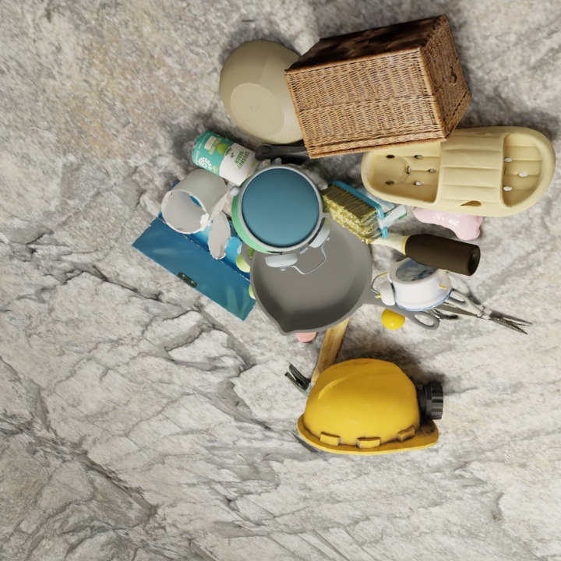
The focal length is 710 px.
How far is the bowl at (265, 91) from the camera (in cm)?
97.1
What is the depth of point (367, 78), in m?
0.796
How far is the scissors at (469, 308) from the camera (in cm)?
112.8
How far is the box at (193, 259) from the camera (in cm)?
120.0
